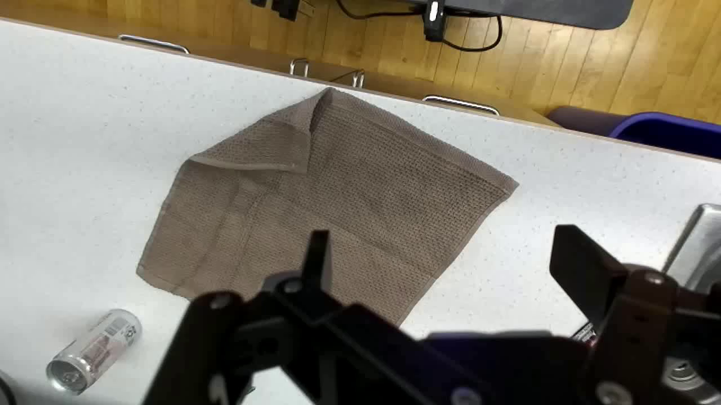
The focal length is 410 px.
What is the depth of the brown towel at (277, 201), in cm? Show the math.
Actual size ≈ 33.5 cm
Opposite edges: (187, 161), (439, 274)
Size in the image = √((439 - 187)² + (274 - 161)²) = 276 px
Distance = focal length × actual size / size in the image = 410 × 33.5 / 276 = 49.8 cm
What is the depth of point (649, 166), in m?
0.437
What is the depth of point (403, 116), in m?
0.450
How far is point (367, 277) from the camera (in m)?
0.513
